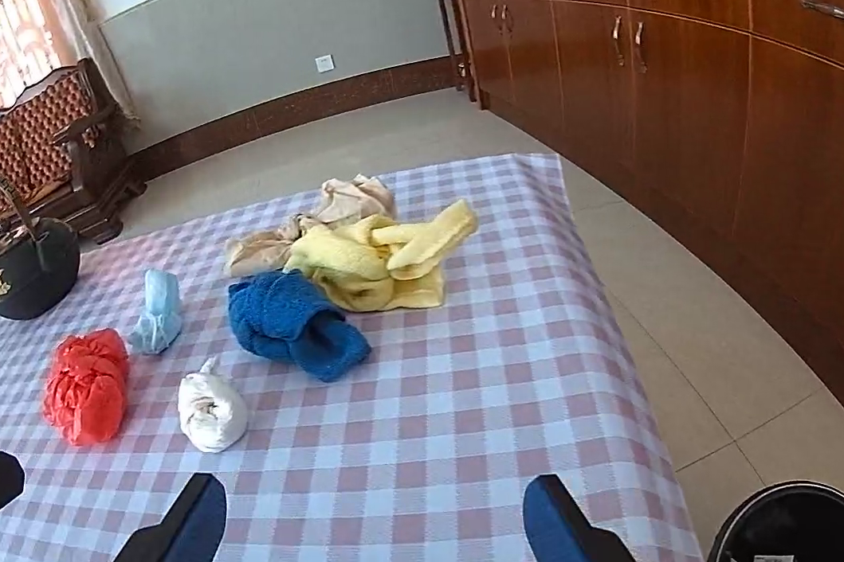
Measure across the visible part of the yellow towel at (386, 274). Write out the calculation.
True size ≈ 6.3 cm
Endpoints: (375, 214), (392, 308)
Apparent size = √((392 - 375)² + (308 - 214)²) = 96 px
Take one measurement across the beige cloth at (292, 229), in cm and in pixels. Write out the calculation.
True size ≈ 14.0 cm
Endpoints: (226, 261), (385, 186)
Apparent size = √((385 - 226)² + (261 - 186)²) = 176 px
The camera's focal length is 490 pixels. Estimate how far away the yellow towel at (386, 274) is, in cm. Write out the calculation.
Depth = focal length · true size / apparent size = 490 · 6.3 / 96 = 32.2 cm
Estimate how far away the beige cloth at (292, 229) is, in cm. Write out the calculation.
Depth = focal length · true size / apparent size = 490 · 14.0 / 176 = 39.0 cm
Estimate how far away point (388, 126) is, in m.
2.083
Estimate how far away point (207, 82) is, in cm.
220.5
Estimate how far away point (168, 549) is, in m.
0.081
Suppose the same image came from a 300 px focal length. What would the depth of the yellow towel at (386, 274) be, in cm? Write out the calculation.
Depth = focal length · true size / apparent size = 300 · 6.3 / 96 = 19.7 cm
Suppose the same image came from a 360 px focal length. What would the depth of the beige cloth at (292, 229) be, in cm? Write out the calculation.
Depth = focal length · true size / apparent size = 360 · 14.0 / 176 = 28.6 cm
